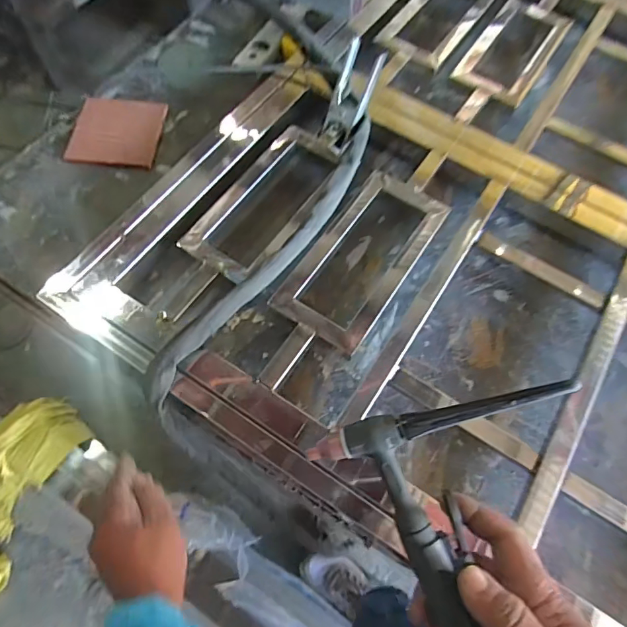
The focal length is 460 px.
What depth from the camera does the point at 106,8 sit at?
1.619 meters

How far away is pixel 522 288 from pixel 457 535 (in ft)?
1.514

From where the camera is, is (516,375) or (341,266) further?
(341,266)

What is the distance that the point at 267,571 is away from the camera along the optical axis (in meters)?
0.992

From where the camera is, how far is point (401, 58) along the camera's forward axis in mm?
790

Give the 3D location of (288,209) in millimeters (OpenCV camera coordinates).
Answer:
(-38, -156, 688)

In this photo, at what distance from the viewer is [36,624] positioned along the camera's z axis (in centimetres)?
107.3

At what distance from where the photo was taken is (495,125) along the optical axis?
2.540 feet

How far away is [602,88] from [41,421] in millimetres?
1330

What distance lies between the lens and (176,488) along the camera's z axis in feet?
3.913

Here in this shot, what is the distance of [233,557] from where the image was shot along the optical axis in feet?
3.185

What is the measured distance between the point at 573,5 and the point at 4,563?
1.696 m

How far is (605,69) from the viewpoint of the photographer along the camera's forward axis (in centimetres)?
79.7

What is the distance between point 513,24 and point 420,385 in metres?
0.752

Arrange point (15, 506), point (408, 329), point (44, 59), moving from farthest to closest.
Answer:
point (44, 59)
point (15, 506)
point (408, 329)

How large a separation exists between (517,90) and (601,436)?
1.768 ft

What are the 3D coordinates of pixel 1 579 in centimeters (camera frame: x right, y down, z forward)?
(-73.3, 62.6, 107.5)

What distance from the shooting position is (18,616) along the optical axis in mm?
1068

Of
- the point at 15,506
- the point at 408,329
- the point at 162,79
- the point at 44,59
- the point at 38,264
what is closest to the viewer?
the point at 408,329

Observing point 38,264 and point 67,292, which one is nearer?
point 67,292

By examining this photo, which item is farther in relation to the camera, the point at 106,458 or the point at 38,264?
the point at 106,458

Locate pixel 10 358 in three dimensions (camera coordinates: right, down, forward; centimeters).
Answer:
(-85.0, 12.5, 128.6)

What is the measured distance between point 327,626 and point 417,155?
3.088ft
